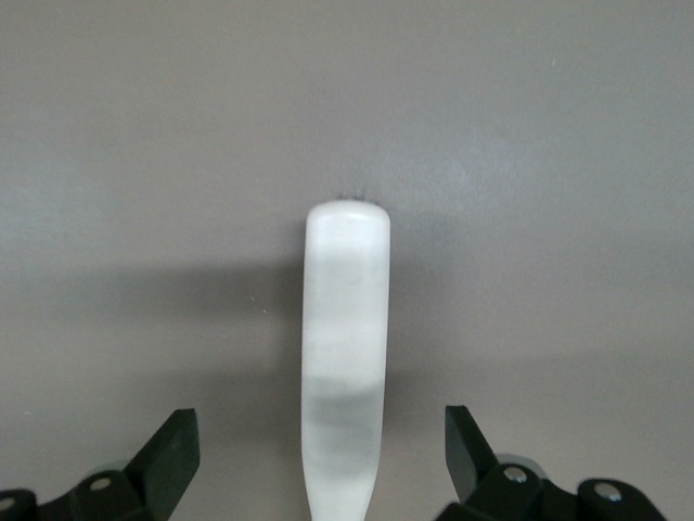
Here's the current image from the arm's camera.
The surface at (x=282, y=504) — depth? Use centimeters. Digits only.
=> 24.7
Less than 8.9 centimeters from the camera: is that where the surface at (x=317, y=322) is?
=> No.
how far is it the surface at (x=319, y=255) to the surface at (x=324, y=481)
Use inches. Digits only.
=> 4.2
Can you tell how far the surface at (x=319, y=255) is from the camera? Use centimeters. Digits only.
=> 19.3
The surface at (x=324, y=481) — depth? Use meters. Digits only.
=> 0.198
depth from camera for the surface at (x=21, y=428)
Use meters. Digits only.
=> 0.247
